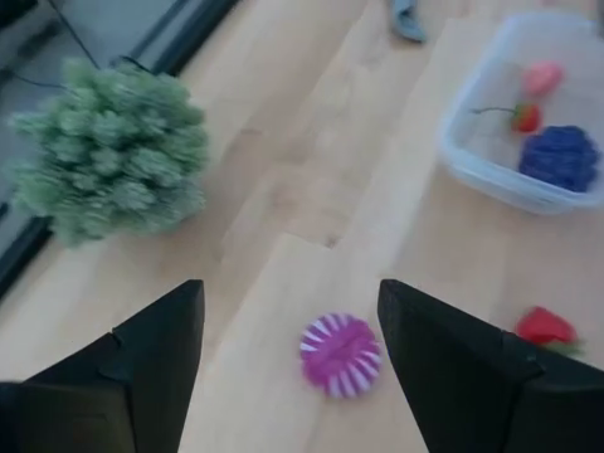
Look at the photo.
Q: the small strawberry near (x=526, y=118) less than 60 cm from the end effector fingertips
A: Yes
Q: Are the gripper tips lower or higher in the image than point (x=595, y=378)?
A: Higher
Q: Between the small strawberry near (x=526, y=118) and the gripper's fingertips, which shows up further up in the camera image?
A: The small strawberry near (x=526, y=118)
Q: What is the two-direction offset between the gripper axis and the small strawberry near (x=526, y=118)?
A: Right by 21.5 cm; up by 2.8 cm
